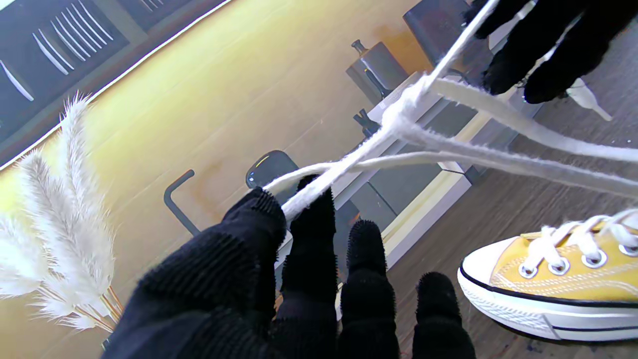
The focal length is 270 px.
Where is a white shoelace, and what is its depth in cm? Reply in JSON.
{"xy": [544, 251], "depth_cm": 16.5}
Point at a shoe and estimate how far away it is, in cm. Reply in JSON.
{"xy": [548, 280], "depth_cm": 15.7}
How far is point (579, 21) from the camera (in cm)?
14.7
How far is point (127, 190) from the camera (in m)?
0.428
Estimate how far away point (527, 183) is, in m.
0.344
